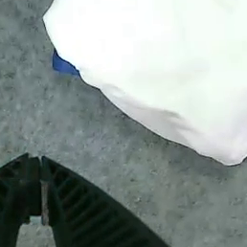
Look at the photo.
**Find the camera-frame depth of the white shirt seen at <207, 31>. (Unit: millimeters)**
252mm

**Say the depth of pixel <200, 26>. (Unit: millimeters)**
250mm

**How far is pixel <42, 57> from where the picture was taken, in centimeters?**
26.0cm

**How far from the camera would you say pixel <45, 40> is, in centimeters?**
25.9cm

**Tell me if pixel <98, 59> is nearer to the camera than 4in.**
no

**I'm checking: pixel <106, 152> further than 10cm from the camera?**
yes

